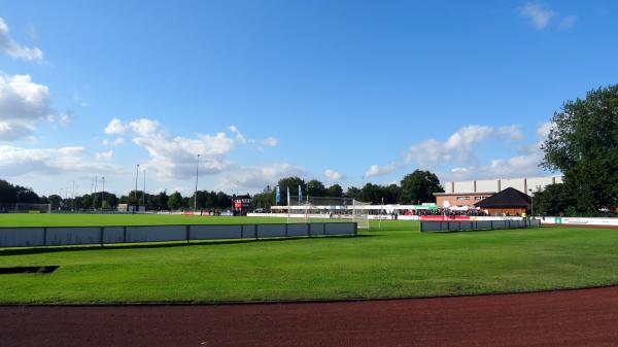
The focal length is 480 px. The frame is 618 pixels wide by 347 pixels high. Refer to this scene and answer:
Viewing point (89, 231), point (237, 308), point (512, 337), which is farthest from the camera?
point (89, 231)

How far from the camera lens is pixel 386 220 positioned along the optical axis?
7856 centimetres

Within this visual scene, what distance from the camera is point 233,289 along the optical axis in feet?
42.3

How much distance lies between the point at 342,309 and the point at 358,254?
12268mm

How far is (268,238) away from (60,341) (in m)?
26.1

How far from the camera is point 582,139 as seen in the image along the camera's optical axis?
79.9 metres

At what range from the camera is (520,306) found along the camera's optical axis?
11.4 metres

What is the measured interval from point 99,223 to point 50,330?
1943 inches

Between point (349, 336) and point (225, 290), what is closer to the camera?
point (349, 336)

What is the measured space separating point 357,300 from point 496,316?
324cm

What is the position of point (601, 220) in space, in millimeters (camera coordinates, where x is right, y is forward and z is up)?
(37673, 62500, -6113)

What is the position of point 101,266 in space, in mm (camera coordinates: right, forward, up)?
(-7584, 17703, -3388)

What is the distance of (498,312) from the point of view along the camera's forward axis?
34.8ft

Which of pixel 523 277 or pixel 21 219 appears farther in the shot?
pixel 21 219

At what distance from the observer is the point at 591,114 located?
7956 centimetres

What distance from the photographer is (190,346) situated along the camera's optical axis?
7.86m

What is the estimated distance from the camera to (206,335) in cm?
858

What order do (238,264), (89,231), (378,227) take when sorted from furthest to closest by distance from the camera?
(378,227) → (89,231) → (238,264)

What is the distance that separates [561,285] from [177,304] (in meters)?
10.9

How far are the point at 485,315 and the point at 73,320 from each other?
27.8 ft

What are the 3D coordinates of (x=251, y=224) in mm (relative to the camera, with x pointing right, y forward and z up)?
(-4053, 34344, -3651)

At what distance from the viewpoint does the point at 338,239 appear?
113 feet

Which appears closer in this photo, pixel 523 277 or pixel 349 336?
pixel 349 336
